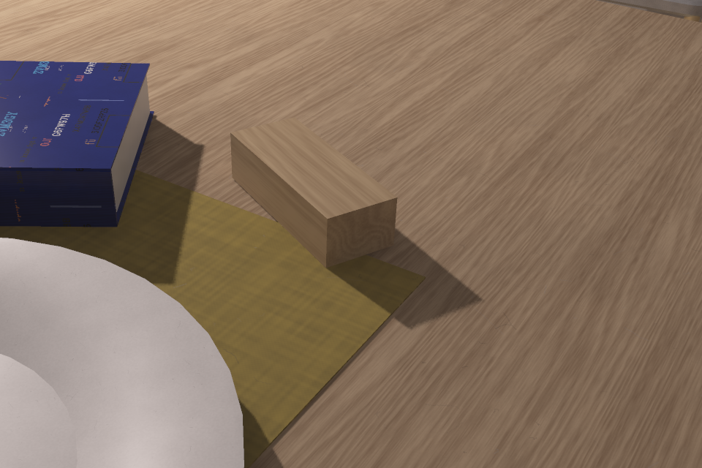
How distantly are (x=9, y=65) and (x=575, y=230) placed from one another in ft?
0.992

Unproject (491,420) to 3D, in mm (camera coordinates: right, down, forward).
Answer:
(48, 64, 308)

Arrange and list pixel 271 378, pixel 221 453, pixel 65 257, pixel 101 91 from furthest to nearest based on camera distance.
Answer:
pixel 101 91 > pixel 65 257 > pixel 271 378 > pixel 221 453

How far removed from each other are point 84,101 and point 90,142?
0.045m

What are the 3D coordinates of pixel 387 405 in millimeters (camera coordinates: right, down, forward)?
(13, 60, 312)

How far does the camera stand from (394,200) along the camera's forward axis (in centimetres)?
38.2

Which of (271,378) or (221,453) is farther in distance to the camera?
(271,378)

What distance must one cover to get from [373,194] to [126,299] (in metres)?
0.113

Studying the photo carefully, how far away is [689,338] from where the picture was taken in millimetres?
349

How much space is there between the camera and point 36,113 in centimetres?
42.5

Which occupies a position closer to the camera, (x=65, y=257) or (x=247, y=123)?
(x=65, y=257)

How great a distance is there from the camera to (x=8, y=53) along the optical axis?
1.840ft

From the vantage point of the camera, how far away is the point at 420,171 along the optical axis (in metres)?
0.454

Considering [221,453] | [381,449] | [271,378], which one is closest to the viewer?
[221,453]

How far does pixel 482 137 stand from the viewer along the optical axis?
489 mm

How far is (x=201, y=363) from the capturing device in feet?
0.997

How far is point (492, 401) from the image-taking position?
31.6 cm

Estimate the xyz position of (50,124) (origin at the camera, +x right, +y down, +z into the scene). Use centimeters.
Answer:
(-14.0, -5.1, 41.6)

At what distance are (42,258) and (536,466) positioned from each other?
0.202 metres

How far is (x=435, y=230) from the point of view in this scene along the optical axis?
1.338 feet

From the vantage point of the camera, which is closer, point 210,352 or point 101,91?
point 210,352

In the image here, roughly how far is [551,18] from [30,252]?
43.9cm

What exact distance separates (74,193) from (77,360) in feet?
0.330
